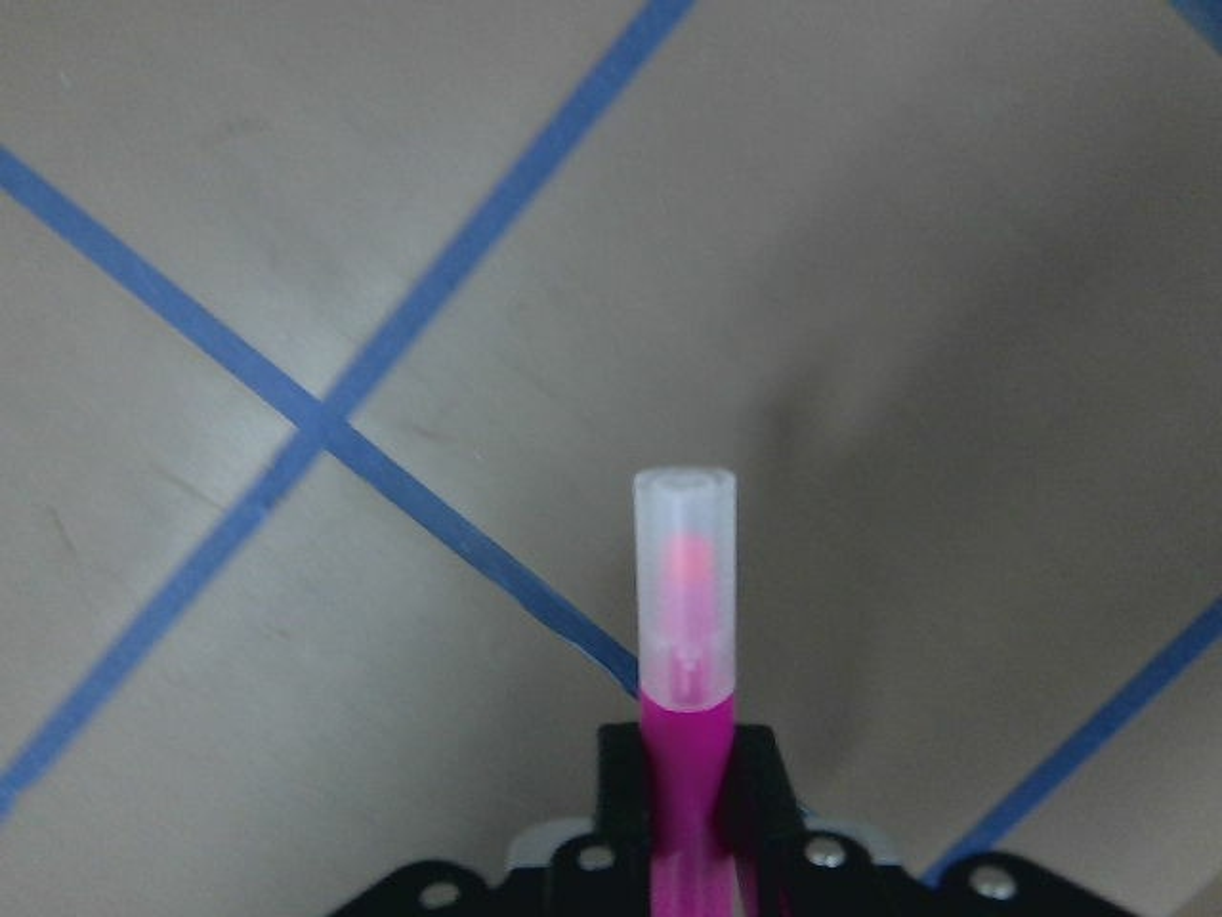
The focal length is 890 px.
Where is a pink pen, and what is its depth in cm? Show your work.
Location: (684, 505)
Endpoints: (640, 692), (732, 692)
Size in the image = 732 - 640 = 92 px
True size ≈ 1.5 cm
Distance = focal length · true size / size in the image = 890 · 1.5 / 92 = 14.5 cm
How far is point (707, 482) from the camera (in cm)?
14.1
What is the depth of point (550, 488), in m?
0.259
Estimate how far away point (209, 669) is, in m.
0.270
